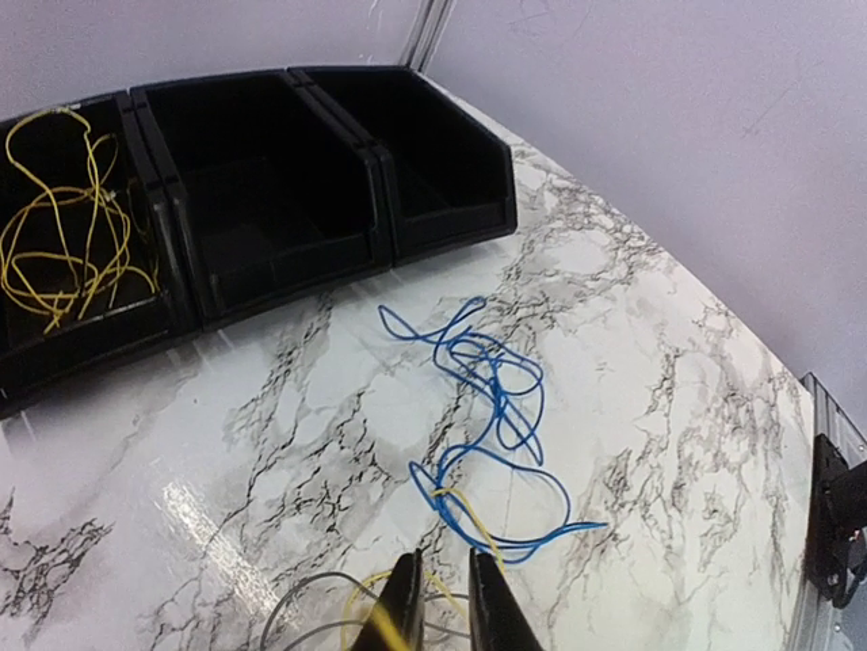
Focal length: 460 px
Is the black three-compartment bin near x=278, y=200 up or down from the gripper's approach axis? For pointing at the black three-compartment bin near x=278, y=200, the required vertical shift in gripper coordinates is up.
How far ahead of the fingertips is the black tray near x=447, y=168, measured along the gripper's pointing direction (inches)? It's 12.5 in.
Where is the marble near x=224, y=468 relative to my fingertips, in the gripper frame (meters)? In the tool frame, the offset from the fingertips to the marble near x=224, y=468 is 0.105 m to the left, 0.052 m down and 0.088 m forward.
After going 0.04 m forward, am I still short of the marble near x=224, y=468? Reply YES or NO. YES.
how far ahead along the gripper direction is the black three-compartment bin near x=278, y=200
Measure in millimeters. Close to 265 mm.
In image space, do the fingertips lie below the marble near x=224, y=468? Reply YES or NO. YES.
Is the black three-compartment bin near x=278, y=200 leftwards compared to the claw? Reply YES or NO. YES.
